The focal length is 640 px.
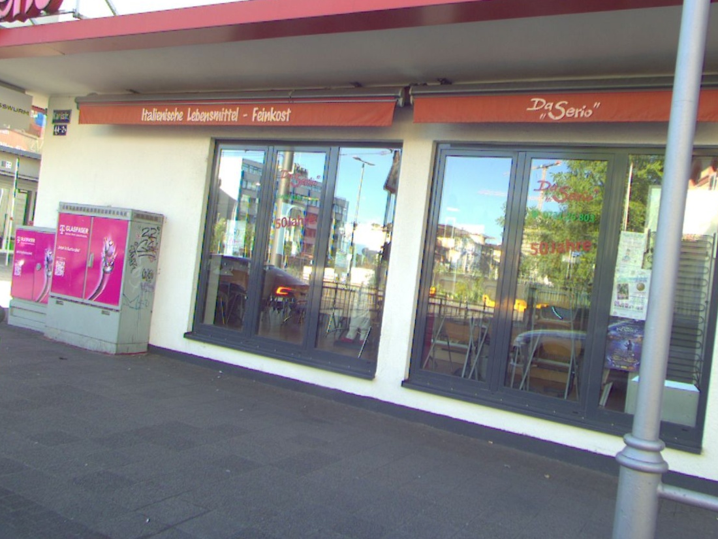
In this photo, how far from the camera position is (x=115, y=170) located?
8.85 m

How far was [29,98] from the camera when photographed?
9563mm

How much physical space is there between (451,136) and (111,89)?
4.92 metres

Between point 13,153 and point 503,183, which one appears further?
point 13,153

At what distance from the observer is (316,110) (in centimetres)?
672

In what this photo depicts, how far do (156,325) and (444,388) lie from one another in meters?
3.96

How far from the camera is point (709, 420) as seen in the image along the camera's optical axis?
16.4ft

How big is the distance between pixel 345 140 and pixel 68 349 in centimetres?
422

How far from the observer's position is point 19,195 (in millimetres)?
30933

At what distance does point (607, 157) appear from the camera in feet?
18.4

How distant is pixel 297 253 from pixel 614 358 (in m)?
10.4

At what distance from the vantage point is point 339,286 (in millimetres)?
10563

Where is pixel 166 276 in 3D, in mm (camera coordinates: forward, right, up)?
(8206, -2435, -86)

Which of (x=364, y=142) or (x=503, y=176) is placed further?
(x=503, y=176)

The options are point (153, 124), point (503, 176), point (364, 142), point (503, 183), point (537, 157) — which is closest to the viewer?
point (537, 157)

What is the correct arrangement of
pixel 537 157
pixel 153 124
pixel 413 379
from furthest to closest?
pixel 153 124, pixel 413 379, pixel 537 157

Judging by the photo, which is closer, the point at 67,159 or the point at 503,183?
the point at 67,159

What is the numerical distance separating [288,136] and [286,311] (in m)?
4.88

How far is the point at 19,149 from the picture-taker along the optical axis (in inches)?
1044

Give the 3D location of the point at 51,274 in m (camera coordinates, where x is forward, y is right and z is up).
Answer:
(8.71, -4.12, -0.07)

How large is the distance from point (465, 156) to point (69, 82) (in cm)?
551

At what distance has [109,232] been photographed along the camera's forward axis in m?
8.00

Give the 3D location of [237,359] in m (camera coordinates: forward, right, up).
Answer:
(7.55, -1.42, -1.01)
